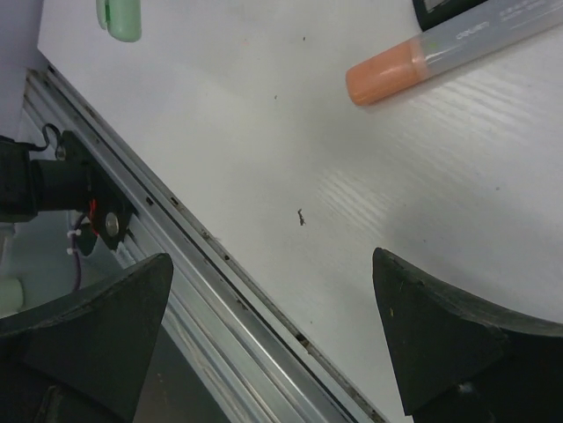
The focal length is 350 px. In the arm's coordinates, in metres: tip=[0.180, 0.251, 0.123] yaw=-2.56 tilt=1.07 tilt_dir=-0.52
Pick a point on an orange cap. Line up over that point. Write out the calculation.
Orange cap: at (399, 68)
Going straight down, the gripper lands at: (368, 246)
Error right in the picture: about 0.030 m
Error up in the picture: about 0.099 m
Picture right, in the arm's axes = (cos(yaw), sin(yaw)) = (cos(-2.56), sin(-2.56)) = (-0.836, -0.549)
Picture up, in the arm's axes = (-sin(yaw), cos(yaw)) = (0.549, -0.836)
Move = error right * picture right + error up * picture up = 0.030 * (-0.836, -0.549) + 0.099 * (0.549, -0.836) = (0.029, -0.099) m
New position = tip + move = (0.180, 0.251) + (0.029, -0.099) = (0.209, 0.152) m
Length of the move = sqrt(0.029^2 + (-0.099)^2) = 0.103 m
Lined up before moving (within 0.02 m)? 0.103 >= 0.02, so no
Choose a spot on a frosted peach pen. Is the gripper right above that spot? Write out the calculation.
Frosted peach pen: at (495, 24)
Going straight down, the gripper lands at: (368, 246)
Error right in the picture: about 0.076 m
Error up in the picture: about 0.108 m
Picture right, in the arm's axes = (cos(yaw), sin(yaw)) = (cos(-2.56), sin(-2.56)) = (-0.836, -0.549)
Picture up, in the arm's axes = (-sin(yaw), cos(yaw)) = (0.549, -0.836)
Move = error right * picture right + error up * picture up = 0.076 * (-0.836, -0.549) + 0.108 * (0.549, -0.836) = (-0.004, -0.132) m
New position = tip + move = (0.180, 0.251) + (-0.004, -0.132) = (0.176, 0.119) m
Length of the move = sqrt((-0.004)^2 + (-0.132)^2) = 0.132 m
Lined up (within 0.02 m)? 0.132 >= 0.02, so no
